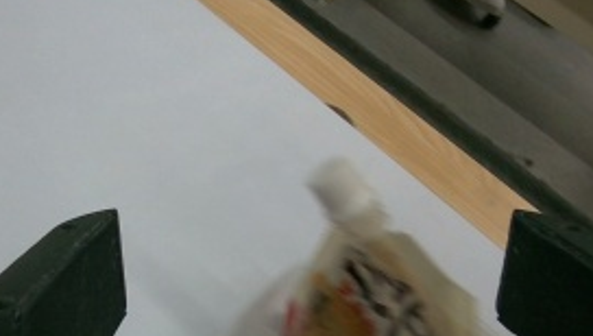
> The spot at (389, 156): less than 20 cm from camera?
No.
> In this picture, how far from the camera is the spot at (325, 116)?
40.6 cm.
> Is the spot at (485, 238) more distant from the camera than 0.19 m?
Yes.
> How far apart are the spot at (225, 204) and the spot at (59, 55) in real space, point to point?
17.6 cm.
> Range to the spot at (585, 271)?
7.5 cm.
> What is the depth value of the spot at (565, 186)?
142.2 cm.
